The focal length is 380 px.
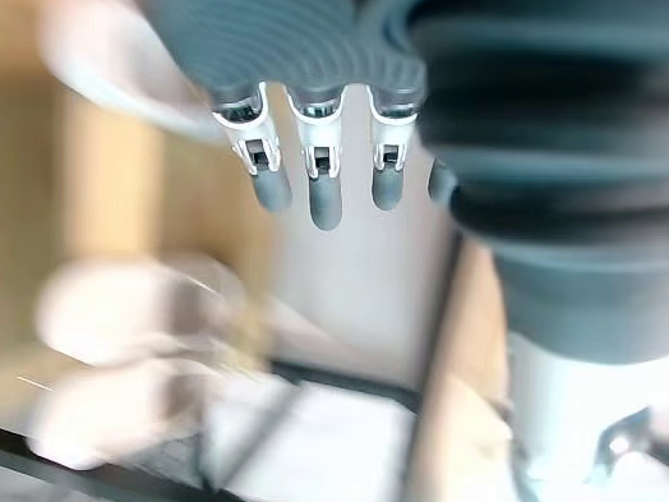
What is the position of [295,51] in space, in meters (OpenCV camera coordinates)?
(-0.007, -0.038, 0.077)

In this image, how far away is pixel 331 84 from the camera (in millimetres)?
85

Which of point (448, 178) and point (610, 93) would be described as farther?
point (448, 178)

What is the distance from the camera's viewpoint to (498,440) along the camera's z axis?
0.969 feet

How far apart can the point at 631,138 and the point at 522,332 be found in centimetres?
3.7

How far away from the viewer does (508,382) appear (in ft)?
0.269

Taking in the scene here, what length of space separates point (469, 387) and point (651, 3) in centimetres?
27.6

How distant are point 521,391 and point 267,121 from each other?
11.5 cm

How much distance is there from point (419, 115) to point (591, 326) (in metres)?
0.043

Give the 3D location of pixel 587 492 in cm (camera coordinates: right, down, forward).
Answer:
(6.5, 6.2, 9.3)

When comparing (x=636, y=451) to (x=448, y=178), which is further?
(x=448, y=178)

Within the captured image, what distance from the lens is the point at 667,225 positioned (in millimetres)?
46

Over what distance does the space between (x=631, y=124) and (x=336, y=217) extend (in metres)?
0.135

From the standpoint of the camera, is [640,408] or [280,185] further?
[280,185]

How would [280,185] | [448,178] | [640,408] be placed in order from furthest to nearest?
[280,185], [448,178], [640,408]

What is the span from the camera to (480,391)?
0.288 meters

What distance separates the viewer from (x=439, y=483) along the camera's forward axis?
11.51 inches

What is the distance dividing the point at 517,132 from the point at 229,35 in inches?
2.26

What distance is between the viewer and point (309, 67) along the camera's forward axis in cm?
8.0

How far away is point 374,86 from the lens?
0.270 ft

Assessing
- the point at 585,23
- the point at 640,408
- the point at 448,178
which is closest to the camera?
the point at 585,23

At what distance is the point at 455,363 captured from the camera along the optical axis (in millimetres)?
279

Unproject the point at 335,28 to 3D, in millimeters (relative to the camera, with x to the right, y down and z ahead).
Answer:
(0, -38, 68)
